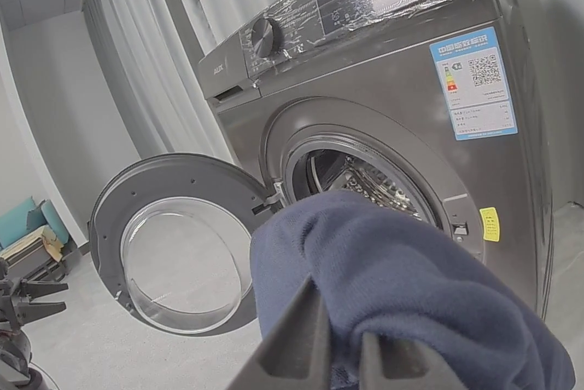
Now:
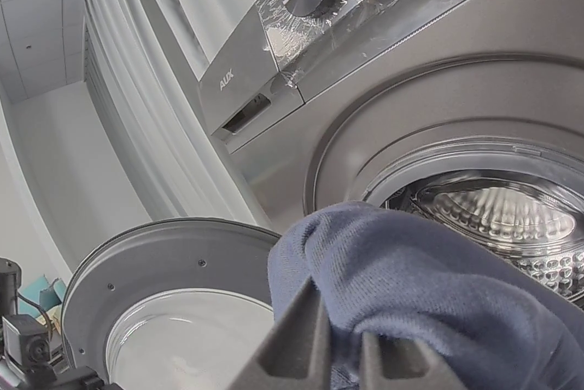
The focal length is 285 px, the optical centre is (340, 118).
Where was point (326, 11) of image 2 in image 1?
[273, 56]
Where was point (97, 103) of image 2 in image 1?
[93, 33]
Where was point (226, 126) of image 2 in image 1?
[215, 97]
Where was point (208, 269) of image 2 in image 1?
[196, 185]
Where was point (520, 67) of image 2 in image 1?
[357, 108]
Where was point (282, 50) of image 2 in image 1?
[251, 67]
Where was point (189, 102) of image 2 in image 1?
[185, 51]
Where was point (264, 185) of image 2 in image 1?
[236, 133]
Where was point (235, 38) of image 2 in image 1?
[225, 45]
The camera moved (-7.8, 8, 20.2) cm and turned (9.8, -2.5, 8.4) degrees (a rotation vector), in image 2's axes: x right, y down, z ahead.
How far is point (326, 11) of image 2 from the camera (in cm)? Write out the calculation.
In image 1: (273, 56)
Lens distortion: small
Without the rotation = (273, 56) rotated by (-9.8, 2.5, -8.4) degrees = (283, 115)
Parallax in y = 115 - 11 = 104 px
Pixels from centre = 115 - 118 = -3 px
Depth = (focal length * move down - pixels from centre * move ahead) / parallax = (285 * 8 - (-3) * 20.2) / 104 = (2280 - (-60.6)) / 104 = 2340.6 / 104 = 22.5 cm
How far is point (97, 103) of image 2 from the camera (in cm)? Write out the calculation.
In image 1: (93, 33)
Lens distortion: too large to triangulate
Depth: about 321.0 cm
